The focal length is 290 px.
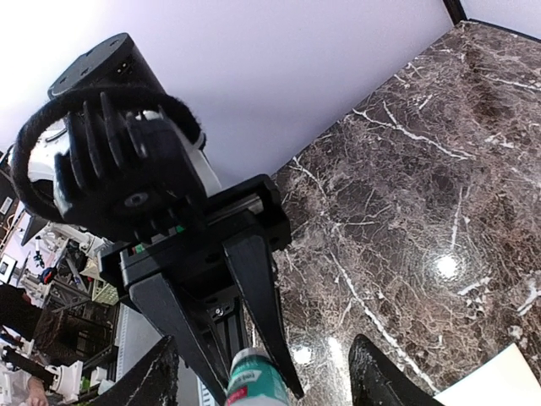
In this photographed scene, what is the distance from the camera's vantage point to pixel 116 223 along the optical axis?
0.256ft

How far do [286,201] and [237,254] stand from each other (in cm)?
42.1

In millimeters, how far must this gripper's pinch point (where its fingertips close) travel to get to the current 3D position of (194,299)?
61

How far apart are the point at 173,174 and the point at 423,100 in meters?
0.497

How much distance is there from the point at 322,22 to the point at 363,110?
0.631ft

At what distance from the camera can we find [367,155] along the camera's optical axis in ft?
1.506

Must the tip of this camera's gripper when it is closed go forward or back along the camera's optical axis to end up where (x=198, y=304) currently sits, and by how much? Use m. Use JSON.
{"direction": "forward", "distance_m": 0.048}

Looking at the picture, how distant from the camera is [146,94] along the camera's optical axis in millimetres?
70

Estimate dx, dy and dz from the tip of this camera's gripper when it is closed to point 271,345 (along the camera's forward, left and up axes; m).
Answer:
(0.020, -0.004, -0.008)

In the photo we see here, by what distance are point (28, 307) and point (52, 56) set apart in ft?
9.311

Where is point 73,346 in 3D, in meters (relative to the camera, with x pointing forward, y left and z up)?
(2.189, 1.858, -1.398)

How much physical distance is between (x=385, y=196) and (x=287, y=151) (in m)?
0.297

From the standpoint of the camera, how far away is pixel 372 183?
0.420m

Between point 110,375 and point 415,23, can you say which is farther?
point 110,375

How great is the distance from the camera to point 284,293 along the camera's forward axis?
427 millimetres

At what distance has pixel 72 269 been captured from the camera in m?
2.999

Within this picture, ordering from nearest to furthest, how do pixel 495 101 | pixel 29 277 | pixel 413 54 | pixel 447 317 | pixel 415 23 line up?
pixel 447 317, pixel 495 101, pixel 415 23, pixel 413 54, pixel 29 277

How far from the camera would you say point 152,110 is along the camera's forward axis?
2.86 inches

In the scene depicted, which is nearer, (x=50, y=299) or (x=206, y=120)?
(x=206, y=120)

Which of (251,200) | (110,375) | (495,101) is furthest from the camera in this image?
(110,375)

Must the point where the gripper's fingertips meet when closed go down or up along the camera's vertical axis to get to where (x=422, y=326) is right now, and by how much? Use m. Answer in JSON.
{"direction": "down", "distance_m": 0.081}

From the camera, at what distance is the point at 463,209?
0.294 m

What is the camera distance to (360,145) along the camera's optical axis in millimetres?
484

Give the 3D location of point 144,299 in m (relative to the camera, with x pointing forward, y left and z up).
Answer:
(0.117, 0.053, -0.042)

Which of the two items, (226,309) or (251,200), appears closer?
(251,200)

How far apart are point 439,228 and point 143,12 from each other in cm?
58.0

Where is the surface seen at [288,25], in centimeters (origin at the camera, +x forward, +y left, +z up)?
(47.5, -4.9, 33.5)
